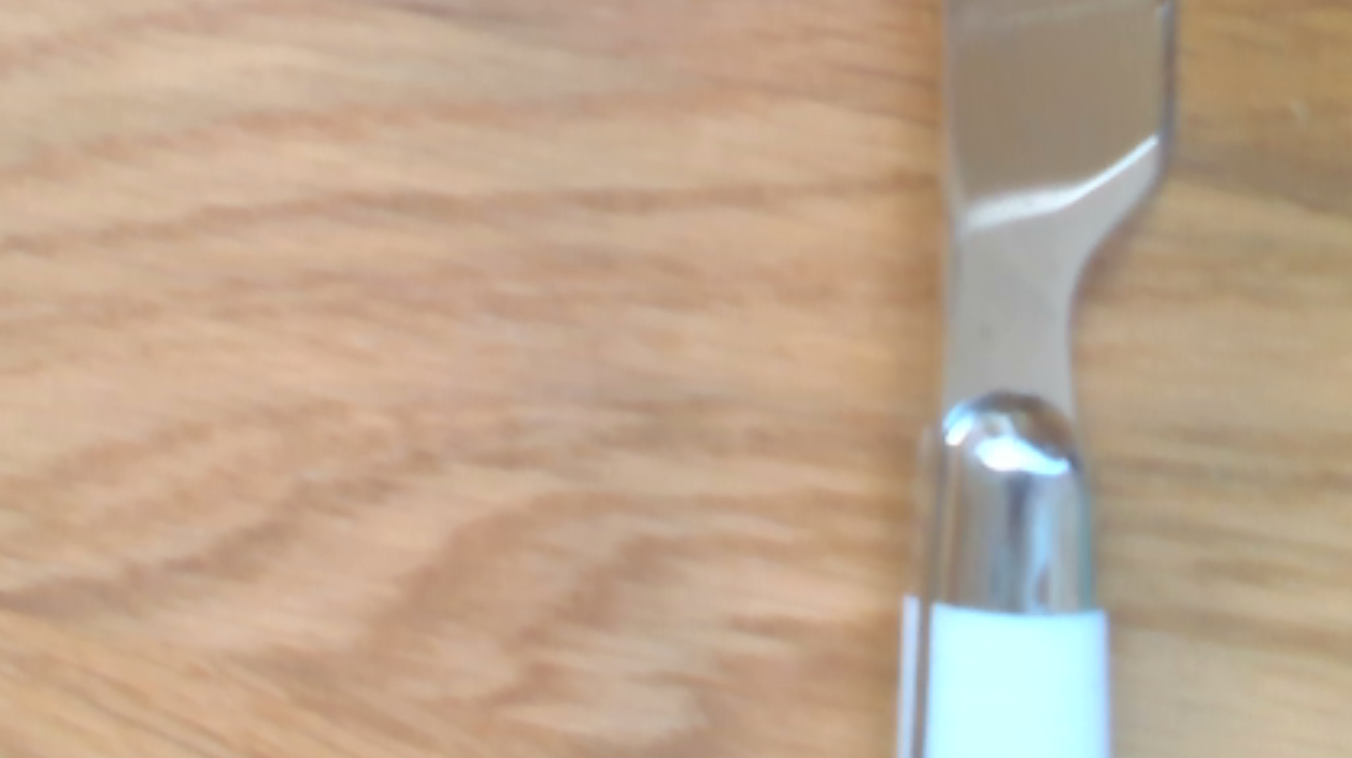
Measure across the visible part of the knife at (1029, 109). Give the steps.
True span ≈ 1.6 cm
Endpoints: (948, 107), (1170, 114)
Apparent span = √((1170 - 948)² + (114 - 107)²) = 222 px
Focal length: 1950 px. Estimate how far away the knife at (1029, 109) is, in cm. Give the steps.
Distance from the camera = focal length · true span / apparent span = 1950 · 1.6 / 222 = 14.1 cm
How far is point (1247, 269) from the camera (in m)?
0.143
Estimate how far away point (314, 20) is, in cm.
14.3
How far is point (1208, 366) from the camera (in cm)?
14.3
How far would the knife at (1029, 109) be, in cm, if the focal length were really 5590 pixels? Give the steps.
Distance from the camera = focal length · true span / apparent span = 5590 · 1.6 / 222 = 40.3 cm
